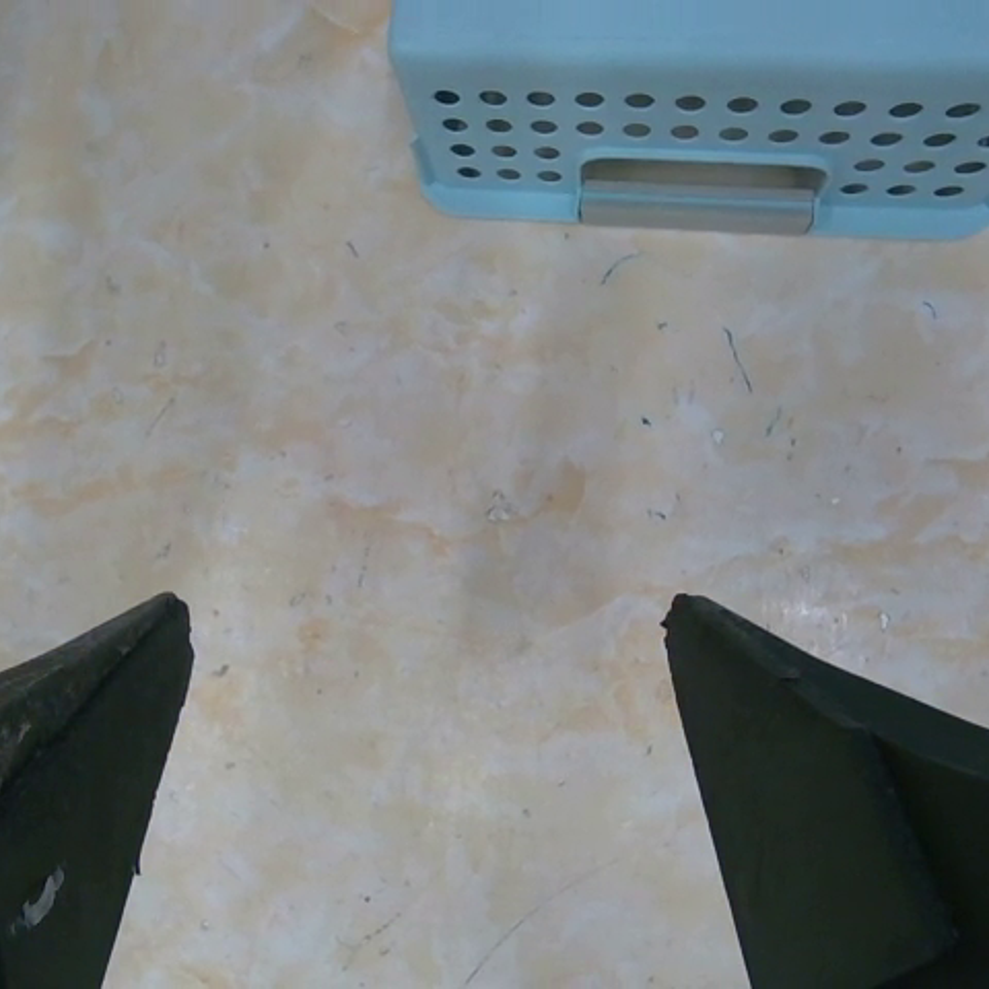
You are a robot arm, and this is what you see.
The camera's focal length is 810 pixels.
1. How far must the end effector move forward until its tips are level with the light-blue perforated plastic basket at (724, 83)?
~15.0 centimetres.
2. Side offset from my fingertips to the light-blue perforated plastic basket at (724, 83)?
7.9 centimetres to the right.
